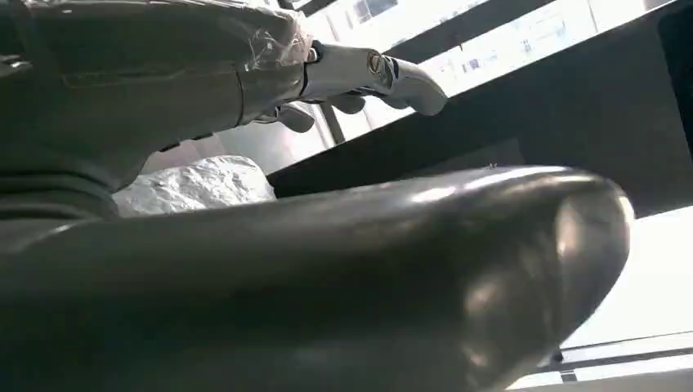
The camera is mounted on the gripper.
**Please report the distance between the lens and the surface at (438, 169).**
32.1 cm

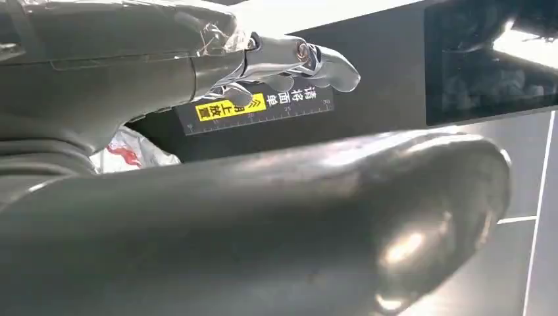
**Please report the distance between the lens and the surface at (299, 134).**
38.1 cm

